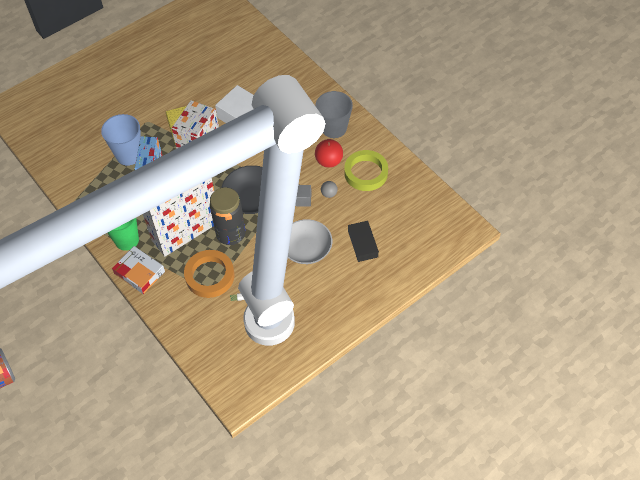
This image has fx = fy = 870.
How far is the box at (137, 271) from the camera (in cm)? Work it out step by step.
True size ≈ 7.5 cm
Edges: (129, 283), (148, 256)
Apparent size = √((148 − 129)² + (283 − 256)²) = 33 px
Distance from the camera = focal length × true size ÷ apparent size = 870 × 7.5 ÷ 33 = 197.7 cm
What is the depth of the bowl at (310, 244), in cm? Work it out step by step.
True size ≈ 10.5 cm
Edges: (307, 263), (314, 220)
Apparent size = √((314 − 307)² + (263 − 220)²) = 44 px
Distance from the camera = focal length × true size ÷ apparent size = 870 × 10.5 ÷ 44 = 207.6 cm
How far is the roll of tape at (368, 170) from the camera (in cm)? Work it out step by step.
True size ≈ 10.2 cm
Edges: (344, 170), (387, 170)
Apparent size = 387 − 344 = 43 px
Distance from the camera = focal length × true size ÷ apparent size = 870 × 10.2 ÷ 43 = 206.4 cm
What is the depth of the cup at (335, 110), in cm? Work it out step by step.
True size ≈ 11.2 cm
Edges: (330, 91), (342, 135)
Apparent size = √((342 − 330)² + (135 − 91)²) = 46 px
Distance from the camera = focal length × true size ÷ apparent size = 870 × 11.2 ÷ 46 = 211.8 cm
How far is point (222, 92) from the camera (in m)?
2.252
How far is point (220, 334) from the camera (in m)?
1.887
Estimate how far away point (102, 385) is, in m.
2.730
